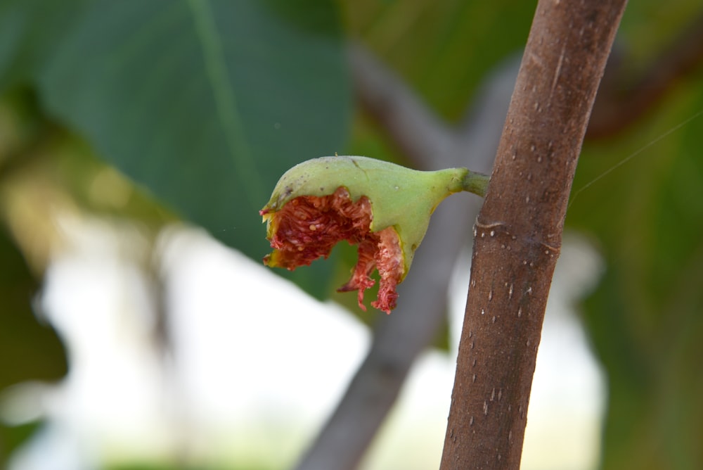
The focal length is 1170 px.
<question>Estimate the camera's range to the green fig @ [358, 215]. Answer in millimeters.</question>
<answer>From the lens, the green fig @ [358, 215] is about 293 millimetres away.</answer>
<question>Quick one: depth of the surface at [508, 143]? Answer in millimeters.</question>
<answer>The picture puts the surface at [508, 143] at a depth of 266 millimetres.</answer>
<question>Depth estimate for the surface at [510, 344], please. Answer in millimeters.</question>
<answer>The estimated depth of the surface at [510, 344] from the camera is 267 millimetres.</answer>
<question>Need depth of the surface at [439, 181] from the camera. Answer in millimeters.</question>
<answer>The distance from the camera to the surface at [439, 181] comes out to 284 millimetres.</answer>
